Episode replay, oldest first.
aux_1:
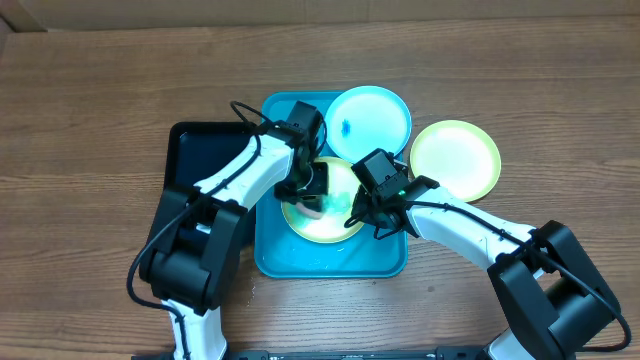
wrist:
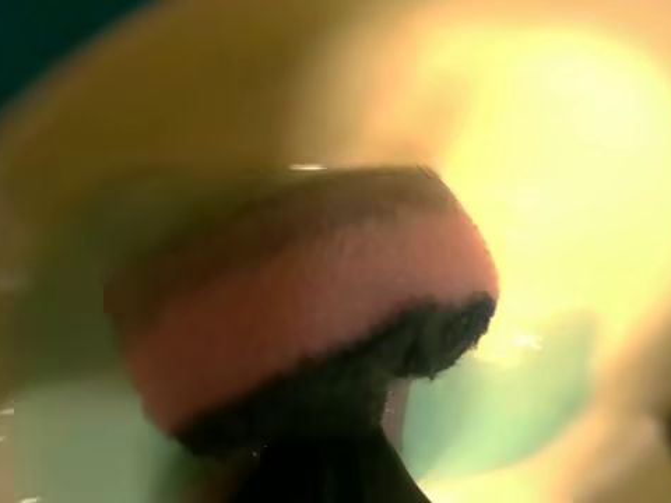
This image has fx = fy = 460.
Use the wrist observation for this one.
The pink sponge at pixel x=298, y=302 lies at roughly 0.07 meters from the camera.
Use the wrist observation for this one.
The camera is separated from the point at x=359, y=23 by 0.07 meters.
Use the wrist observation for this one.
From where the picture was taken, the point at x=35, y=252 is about 0.07 meters away.
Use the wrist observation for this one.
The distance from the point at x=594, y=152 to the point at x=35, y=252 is 0.10 meters.
